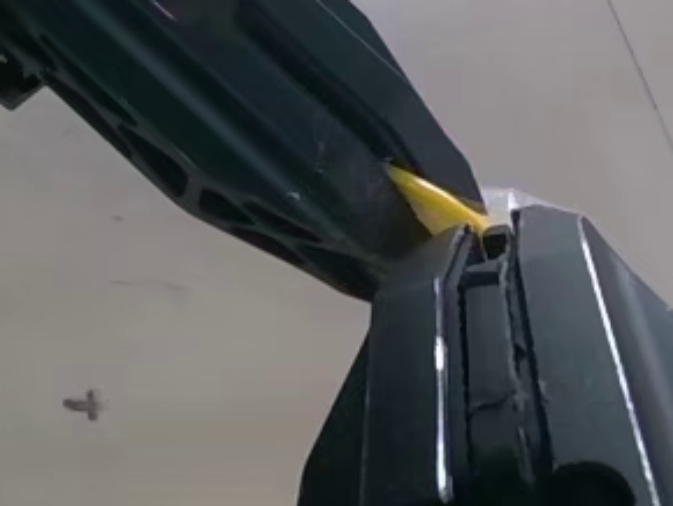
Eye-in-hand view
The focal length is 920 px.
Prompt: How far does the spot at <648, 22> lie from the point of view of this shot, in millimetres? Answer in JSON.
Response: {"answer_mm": 370}

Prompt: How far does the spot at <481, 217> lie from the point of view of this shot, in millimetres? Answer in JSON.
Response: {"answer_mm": 115}

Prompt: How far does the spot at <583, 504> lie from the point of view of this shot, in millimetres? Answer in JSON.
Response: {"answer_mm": 61}

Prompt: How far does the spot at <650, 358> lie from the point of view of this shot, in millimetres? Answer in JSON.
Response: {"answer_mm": 66}

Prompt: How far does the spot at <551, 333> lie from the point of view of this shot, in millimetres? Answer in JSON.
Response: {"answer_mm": 69}

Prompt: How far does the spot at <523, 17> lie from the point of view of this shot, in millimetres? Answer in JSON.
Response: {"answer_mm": 349}

